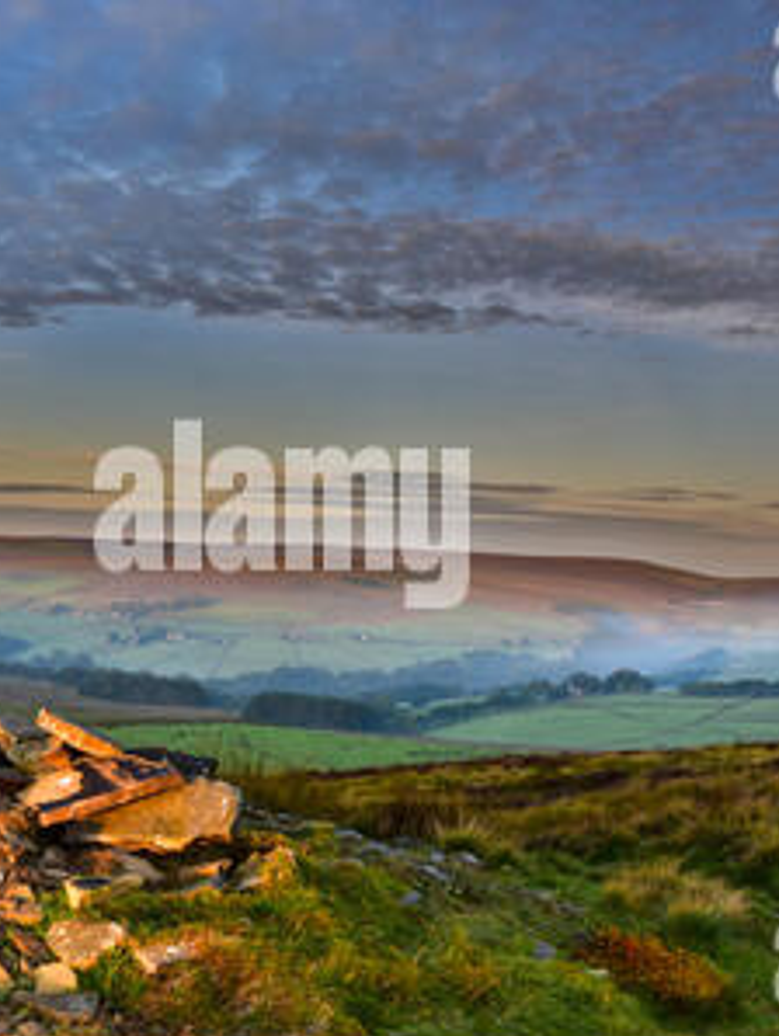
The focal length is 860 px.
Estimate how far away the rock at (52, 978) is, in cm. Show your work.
Endpoints: (33, 978), (78, 978)
Physical span ~ 35.6 cm
Span in pixels = 78 - 33 = 45 px
Depth = focal length * physical span / span in pixels = 860 * 35.6 / 45 = 680.4 cm
